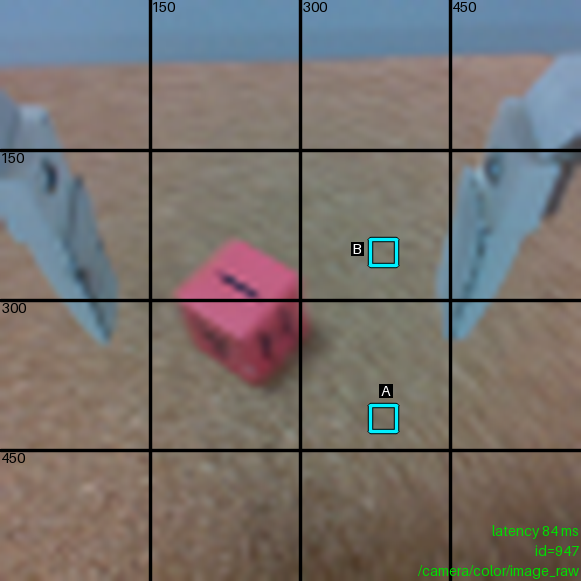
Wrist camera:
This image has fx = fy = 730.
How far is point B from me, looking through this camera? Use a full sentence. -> Point B lies at roughly 32cm from the camera.
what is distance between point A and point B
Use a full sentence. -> The direct distance between point A and point B works out to 8cm.
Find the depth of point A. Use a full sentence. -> The estimated depth of point A from the camera is 27cm.
